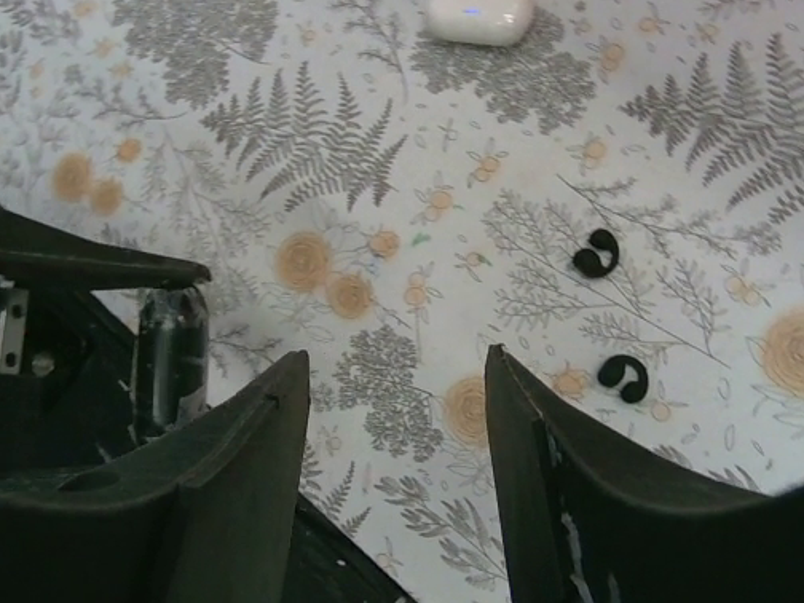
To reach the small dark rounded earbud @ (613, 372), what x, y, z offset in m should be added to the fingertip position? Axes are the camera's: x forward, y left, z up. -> (0.183, -0.113, -0.028)
